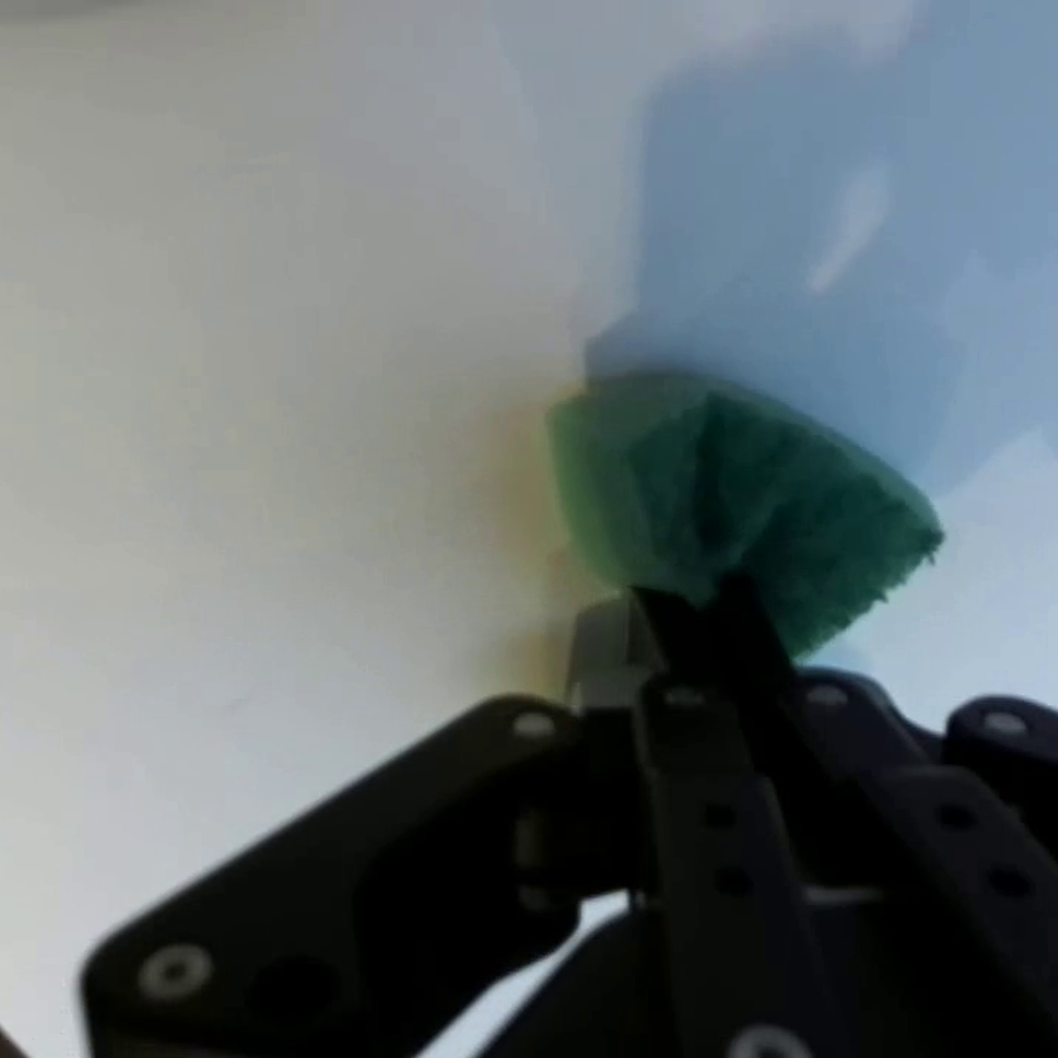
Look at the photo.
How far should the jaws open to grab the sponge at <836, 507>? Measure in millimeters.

32

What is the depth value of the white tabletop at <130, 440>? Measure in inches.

6.4

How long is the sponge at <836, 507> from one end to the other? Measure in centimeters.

5.9

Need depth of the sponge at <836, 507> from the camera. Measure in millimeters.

159

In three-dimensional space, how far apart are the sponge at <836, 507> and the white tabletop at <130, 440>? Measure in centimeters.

10.6

